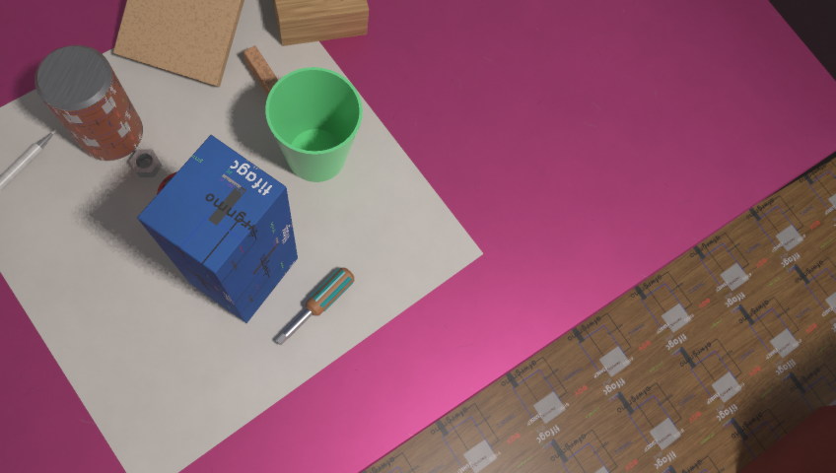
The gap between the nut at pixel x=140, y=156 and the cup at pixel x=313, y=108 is 126 mm.
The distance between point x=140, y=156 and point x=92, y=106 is 106 mm.
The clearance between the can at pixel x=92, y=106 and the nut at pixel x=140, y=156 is 6 mm.
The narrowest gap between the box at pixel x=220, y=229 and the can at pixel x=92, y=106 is 134 mm.
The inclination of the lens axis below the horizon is 72°.
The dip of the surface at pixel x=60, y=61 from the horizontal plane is 0°.
